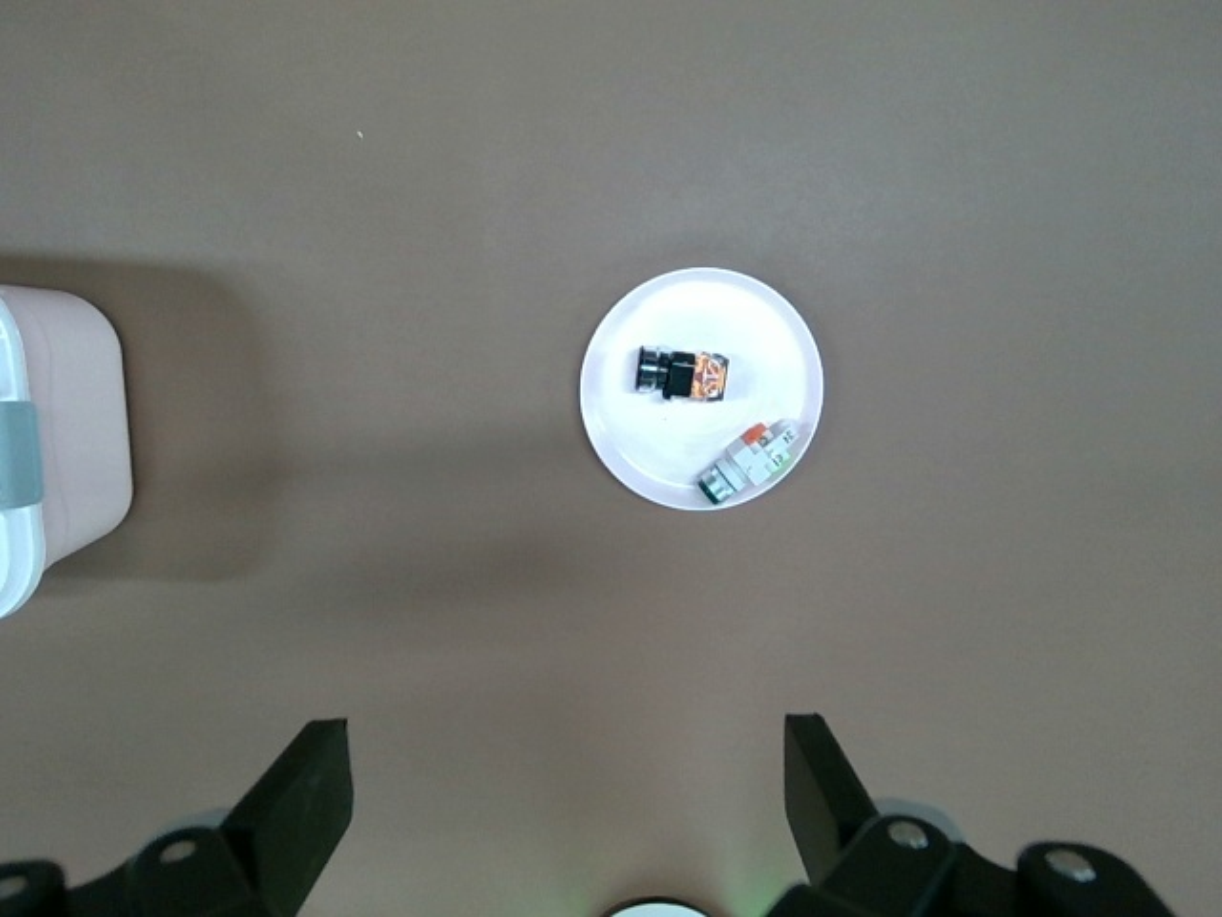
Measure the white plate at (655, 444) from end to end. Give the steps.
Physical size ≈ 18.3 cm
Edge pixels: (701, 268), (701, 509)
Size in pixels = 509 - 268 = 241 px
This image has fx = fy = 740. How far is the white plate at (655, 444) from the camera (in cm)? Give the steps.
Distance from the camera = focal length · physical size / size in pixels = 740 · 18.3 / 241 = 56.2 cm
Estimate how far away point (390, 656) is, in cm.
62.5
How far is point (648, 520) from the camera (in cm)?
59.8
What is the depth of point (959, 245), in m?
0.552
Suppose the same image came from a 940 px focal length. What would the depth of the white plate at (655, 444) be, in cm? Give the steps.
Distance from the camera = focal length · physical size / size in pixels = 940 · 18.3 / 241 = 71.4 cm
